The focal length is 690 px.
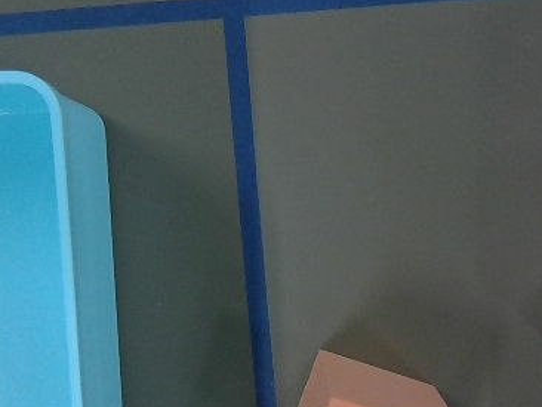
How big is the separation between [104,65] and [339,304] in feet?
0.512

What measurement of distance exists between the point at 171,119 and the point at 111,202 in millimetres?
47

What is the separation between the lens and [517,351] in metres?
0.331

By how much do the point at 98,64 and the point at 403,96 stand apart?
0.462 ft

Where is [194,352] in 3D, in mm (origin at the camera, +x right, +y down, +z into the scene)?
(-36, 71, 326)

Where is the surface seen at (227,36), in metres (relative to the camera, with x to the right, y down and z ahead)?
(-0.020, -0.076, 0.314)

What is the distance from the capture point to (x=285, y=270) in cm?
32.7

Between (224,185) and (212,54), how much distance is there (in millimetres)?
60

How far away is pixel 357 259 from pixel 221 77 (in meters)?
0.107

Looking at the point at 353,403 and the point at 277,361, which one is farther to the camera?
the point at 277,361

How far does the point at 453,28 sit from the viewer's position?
1.048ft

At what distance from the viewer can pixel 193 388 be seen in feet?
1.078

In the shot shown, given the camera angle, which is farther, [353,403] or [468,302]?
[468,302]

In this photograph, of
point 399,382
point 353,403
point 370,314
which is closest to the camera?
point 353,403

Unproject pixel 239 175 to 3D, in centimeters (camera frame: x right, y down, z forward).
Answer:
(-1.5, -1.3, 31.8)

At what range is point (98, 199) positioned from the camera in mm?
282

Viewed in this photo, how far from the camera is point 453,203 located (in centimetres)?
32.6

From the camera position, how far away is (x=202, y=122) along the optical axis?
0.315 metres

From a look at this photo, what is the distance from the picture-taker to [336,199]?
0.325 metres

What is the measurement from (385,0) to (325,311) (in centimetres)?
14.9

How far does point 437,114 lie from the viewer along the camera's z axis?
1.056 feet

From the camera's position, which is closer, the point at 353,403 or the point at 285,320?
the point at 353,403

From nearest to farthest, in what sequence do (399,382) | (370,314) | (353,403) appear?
(353,403)
(399,382)
(370,314)
